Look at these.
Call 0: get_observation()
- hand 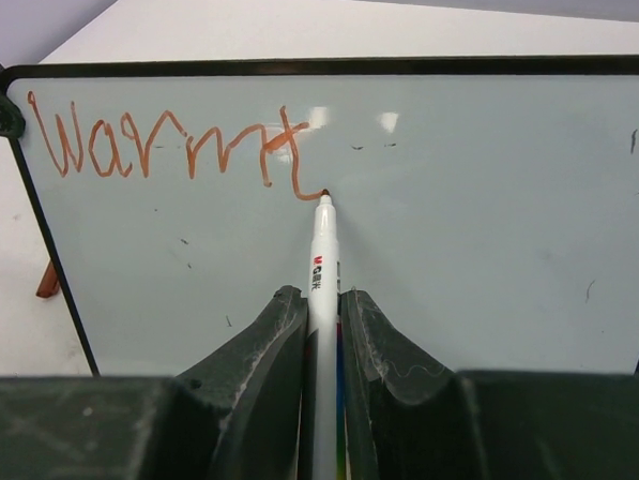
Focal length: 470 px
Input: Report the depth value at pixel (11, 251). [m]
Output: 0.449 metres
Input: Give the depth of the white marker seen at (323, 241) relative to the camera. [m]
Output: 0.163 metres
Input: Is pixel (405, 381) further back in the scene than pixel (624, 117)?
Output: No
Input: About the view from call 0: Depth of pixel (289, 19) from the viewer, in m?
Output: 0.624 metres
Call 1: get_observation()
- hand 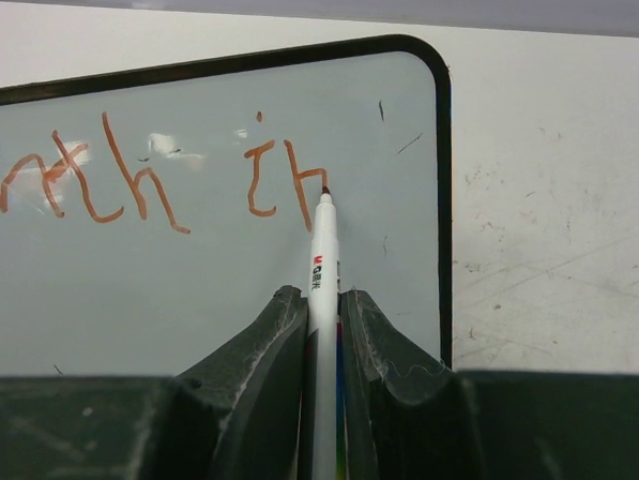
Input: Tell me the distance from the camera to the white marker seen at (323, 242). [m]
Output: 0.155 metres
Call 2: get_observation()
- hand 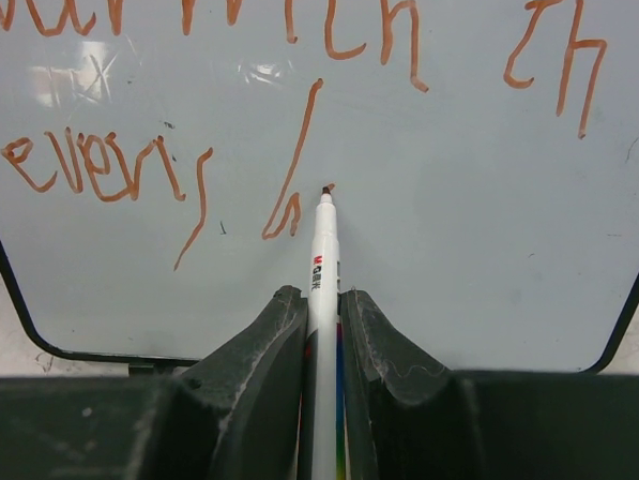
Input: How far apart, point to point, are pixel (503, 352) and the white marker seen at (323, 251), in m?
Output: 0.123 metres
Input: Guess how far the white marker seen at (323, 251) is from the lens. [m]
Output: 0.156 metres
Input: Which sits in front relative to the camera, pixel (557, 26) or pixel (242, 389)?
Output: Pixel (242, 389)
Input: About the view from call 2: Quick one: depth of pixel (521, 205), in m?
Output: 0.181 metres
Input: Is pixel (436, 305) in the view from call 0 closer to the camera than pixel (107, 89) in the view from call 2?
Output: No
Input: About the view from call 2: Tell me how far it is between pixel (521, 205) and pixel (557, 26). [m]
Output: 0.065 metres
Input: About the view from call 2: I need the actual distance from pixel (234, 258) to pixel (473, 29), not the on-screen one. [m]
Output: 0.131 metres
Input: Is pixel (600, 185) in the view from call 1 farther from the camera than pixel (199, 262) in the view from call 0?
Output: Yes
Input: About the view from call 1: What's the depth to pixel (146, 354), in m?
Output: 0.217 metres
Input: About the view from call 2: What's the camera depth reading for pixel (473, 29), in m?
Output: 0.150 metres
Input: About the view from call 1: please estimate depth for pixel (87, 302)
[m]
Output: 0.204 metres
